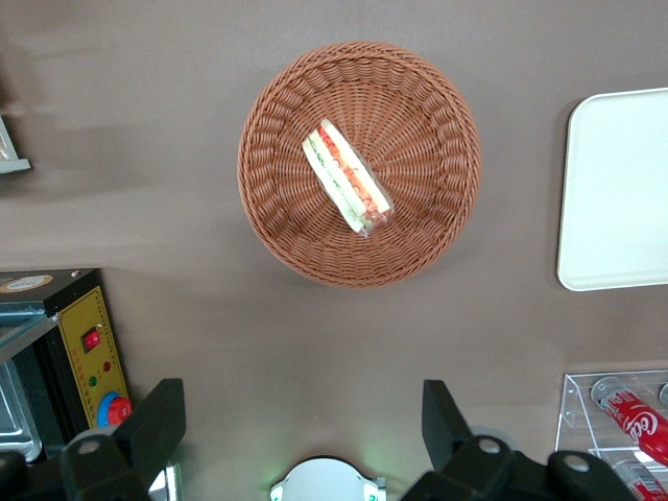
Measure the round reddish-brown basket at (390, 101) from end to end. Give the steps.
True size: about 28.7 cm
Edges: (351, 286), (367, 43)
Apparent size = sqrt((367 - 351)^2 + (286 - 43)^2) = 244 px
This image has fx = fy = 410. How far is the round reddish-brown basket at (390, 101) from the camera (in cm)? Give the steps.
Distance = focal length * true size / apparent size = 410 * 28.7 / 244 = 48.2 cm
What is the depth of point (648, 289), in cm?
58.7
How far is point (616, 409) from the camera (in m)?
0.588
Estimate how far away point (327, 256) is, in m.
0.553
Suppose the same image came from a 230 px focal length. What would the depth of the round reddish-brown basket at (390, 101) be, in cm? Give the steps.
Distance = focal length * true size / apparent size = 230 * 28.7 / 244 = 27.1 cm
